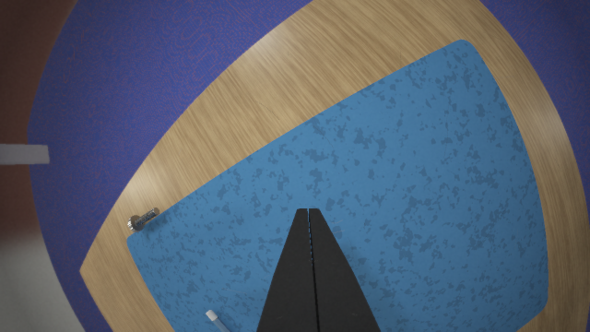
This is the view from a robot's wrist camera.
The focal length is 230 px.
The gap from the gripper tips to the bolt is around 19.2 centimetres.
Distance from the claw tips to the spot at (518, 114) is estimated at 19.2 centimetres.
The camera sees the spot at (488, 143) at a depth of 12.7 centimetres.
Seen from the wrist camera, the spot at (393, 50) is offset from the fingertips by 6.8 centimetres right.
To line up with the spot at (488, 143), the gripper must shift right.
